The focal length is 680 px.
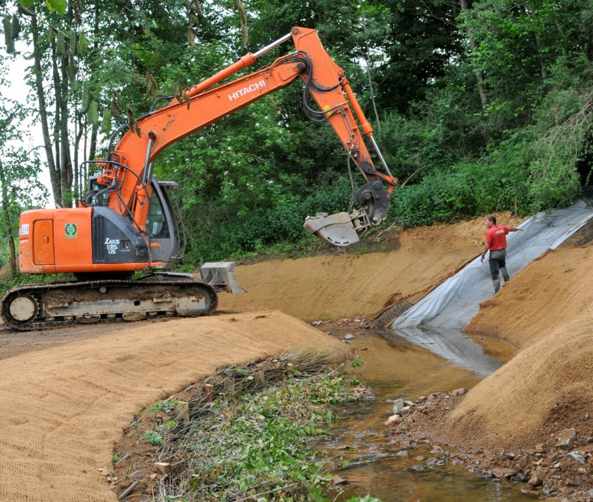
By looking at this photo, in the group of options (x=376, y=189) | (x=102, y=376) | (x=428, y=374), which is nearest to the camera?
(x=102, y=376)

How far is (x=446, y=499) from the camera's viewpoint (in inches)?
211

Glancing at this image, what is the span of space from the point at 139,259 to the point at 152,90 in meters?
8.97

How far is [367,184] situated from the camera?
12484 millimetres

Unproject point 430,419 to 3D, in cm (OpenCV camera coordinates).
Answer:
(145, 182, 736)

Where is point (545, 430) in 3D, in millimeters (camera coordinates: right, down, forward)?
(2133, 1536, 5840)

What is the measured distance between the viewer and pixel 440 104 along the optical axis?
22422mm

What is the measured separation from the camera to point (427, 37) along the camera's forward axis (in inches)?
1033

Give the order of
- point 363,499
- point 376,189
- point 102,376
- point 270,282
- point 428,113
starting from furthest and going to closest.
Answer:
point 428,113
point 270,282
point 376,189
point 102,376
point 363,499

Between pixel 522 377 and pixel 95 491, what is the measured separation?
399cm

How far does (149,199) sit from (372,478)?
29.7 feet

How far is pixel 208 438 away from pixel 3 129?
2054 centimetres

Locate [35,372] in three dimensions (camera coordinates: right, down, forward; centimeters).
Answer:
(-282, 131, 738)

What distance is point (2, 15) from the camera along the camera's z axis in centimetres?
421

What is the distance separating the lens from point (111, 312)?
13.6m

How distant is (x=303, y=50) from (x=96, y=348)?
709 cm

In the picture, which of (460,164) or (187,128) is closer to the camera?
(187,128)

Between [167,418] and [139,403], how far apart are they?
37 centimetres

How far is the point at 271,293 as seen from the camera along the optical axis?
19.0 m

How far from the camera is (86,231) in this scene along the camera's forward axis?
13109 mm

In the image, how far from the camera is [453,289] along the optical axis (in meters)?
14.9

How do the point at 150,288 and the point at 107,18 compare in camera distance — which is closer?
the point at 150,288

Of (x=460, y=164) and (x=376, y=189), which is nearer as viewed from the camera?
(x=376, y=189)
